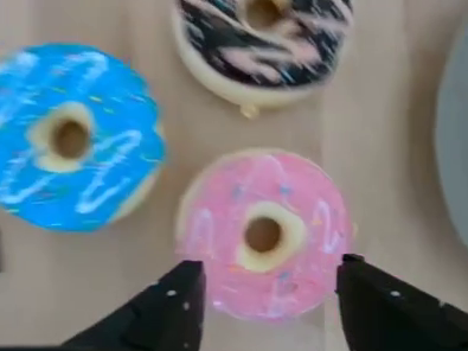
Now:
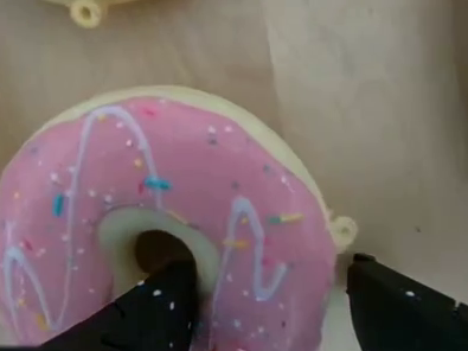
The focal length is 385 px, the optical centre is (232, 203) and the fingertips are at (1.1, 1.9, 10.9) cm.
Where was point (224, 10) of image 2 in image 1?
[303, 116]
